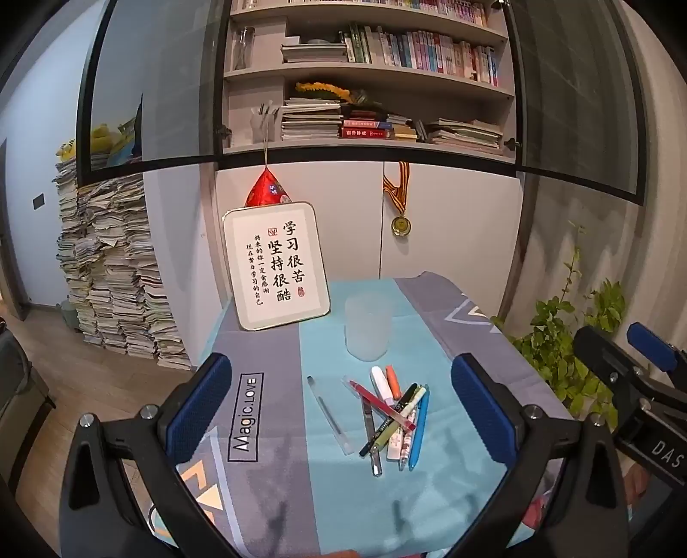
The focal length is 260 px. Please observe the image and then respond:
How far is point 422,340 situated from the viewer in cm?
47.2

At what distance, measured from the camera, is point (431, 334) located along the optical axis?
1.593 feet

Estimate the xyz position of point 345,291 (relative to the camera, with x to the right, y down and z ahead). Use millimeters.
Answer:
(2, 27, 651)

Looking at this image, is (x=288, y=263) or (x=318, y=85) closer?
(x=288, y=263)

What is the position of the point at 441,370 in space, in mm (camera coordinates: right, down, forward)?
(160, 150, 397)

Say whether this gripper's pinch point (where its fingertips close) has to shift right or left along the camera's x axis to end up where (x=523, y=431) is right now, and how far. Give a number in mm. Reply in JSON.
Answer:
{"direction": "right", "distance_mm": 55}

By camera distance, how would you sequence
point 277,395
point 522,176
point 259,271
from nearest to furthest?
point 277,395, point 259,271, point 522,176

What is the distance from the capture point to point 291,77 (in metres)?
0.675

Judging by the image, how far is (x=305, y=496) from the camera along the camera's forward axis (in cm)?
21.3

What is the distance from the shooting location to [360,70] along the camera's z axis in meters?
0.642

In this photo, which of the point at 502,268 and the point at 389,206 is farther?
the point at 502,268

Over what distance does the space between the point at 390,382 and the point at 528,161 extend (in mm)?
900

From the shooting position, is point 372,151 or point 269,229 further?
point 372,151

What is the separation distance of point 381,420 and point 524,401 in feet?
0.760

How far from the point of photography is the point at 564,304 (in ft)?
1.728

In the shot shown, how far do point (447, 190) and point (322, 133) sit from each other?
0.435 metres

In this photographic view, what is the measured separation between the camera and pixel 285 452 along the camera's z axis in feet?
0.874

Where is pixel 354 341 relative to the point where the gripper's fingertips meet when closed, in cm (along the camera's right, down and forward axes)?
(1.7, 6.6, 29.0)

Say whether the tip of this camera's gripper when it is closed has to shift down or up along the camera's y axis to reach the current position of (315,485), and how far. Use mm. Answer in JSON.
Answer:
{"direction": "down", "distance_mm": 195}

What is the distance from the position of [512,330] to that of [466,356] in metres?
1.148

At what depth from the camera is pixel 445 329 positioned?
49.7 cm

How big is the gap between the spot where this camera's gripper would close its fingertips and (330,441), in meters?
0.227

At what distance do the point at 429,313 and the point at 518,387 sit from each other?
0.258m

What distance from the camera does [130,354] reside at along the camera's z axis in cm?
104.1

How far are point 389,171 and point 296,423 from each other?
0.699 meters

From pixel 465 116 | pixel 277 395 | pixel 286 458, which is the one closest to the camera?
pixel 286 458

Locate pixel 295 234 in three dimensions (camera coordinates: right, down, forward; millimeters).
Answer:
(-101, -93, 525)
